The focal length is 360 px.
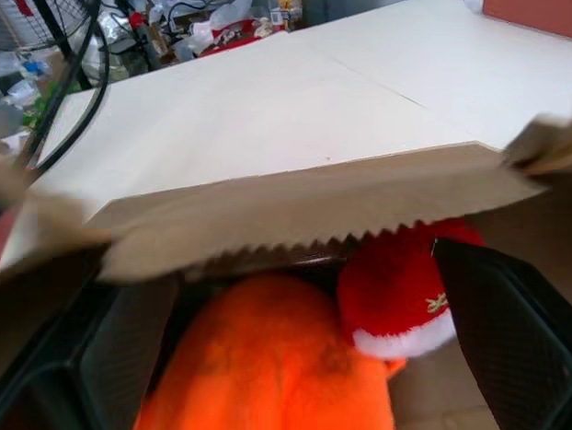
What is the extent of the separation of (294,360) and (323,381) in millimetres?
12

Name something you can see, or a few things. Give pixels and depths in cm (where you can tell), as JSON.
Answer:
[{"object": "orange toy", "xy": [268, 362], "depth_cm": 12.6}, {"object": "red-and-white toy", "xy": [404, 288]}]

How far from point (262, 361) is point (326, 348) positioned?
2.3 cm

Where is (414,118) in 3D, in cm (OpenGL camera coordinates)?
(12.6, 9.5, -35.7)

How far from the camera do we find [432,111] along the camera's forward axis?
0.36 metres

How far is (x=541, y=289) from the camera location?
0.07 meters

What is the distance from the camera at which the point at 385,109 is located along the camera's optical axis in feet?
1.25

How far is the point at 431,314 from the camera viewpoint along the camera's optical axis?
120 millimetres

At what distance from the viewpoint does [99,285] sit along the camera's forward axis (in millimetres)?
67

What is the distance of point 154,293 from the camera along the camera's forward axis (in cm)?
7.7

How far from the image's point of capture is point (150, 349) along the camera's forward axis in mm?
76

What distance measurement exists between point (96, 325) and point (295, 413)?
0.257 ft

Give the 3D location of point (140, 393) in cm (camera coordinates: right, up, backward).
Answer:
(-3.0, -3.7, -7.4)

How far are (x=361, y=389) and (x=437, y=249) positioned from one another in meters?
0.06

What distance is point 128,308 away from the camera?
0.07 metres
